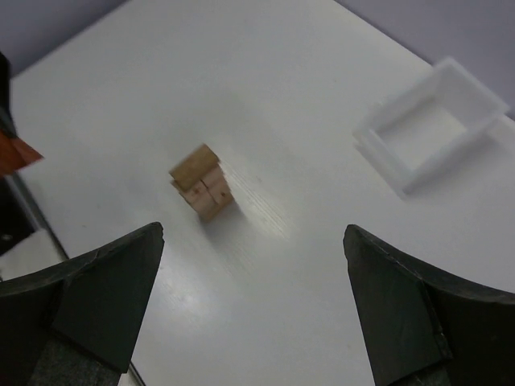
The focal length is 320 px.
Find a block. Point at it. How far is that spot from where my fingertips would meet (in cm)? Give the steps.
Where the fingertips would meet: at (252, 230), depth: about 14.9 cm
Block: at (203, 160), depth: about 39.4 cm
Forward = object depth - fingertip depth = 39.4 - 14.9 = 24.5 cm
Right of the fingertips: about -7.0 cm
Down from the fingertips: about -5.7 cm
Distance = sqrt(forward^2 + right^2 + down^2) = sqrt(24.5^2 + (-7.0)^2 + (-5.7)^2) = 26.1 cm
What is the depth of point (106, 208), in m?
0.538
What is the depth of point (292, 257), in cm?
47.2
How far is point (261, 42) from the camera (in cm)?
62.4
